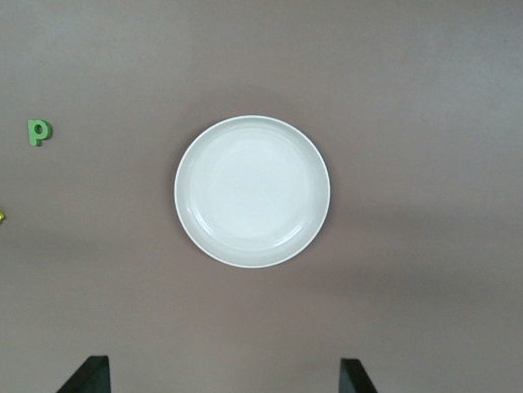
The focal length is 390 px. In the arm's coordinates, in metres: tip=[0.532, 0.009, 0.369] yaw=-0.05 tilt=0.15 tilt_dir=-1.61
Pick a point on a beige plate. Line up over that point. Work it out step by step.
Beige plate: pixel (251, 191)
Where the gripper would land: (242, 197)
Error right in the picture ~ 0.013 m
Error up in the picture ~ 0.007 m
Picture right, in the arm's axes = (cos(yaw), sin(yaw)) = (cos(-0.05), sin(-0.05)) = (0.999, -0.050)
Picture up, in the arm's axes = (-sin(yaw), cos(yaw)) = (0.050, 0.999)
Move = error right * picture right + error up * picture up = 0.013 * (0.999, -0.050) + 0.007 * (0.050, 0.999) = (0.013, 0.006) m
Target = tip + move = (0.532, 0.009) + (0.013, 0.006) = (0.545, 0.015) m
Distance to move = sqrt(0.013**2 + 0.006**2) = 0.014 m
Lined up to begin with (within 0.02 m)? 0.014 < 0.02, so yes
